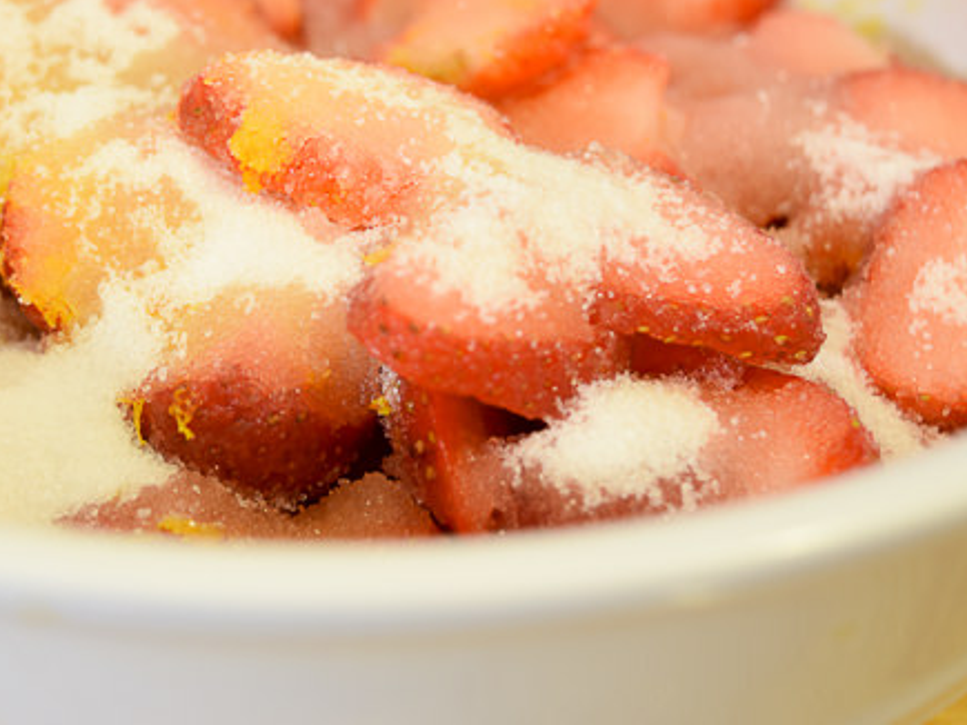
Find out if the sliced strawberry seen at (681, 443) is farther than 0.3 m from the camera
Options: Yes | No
No
